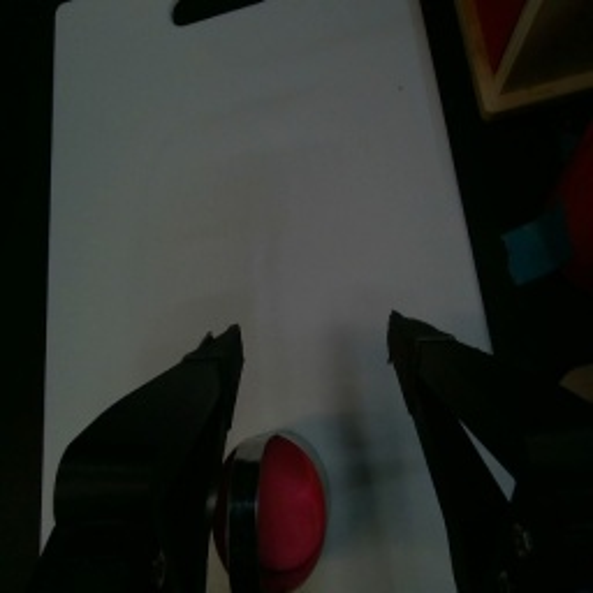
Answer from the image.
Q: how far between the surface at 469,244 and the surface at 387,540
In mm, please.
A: Roughly 118 mm
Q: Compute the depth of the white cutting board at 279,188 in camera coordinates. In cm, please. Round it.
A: Roughly 21 cm
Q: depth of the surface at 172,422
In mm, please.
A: Roughly 82 mm
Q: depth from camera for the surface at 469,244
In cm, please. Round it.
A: Roughly 19 cm
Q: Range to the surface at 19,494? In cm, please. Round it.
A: Roughly 21 cm
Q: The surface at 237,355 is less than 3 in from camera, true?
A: No
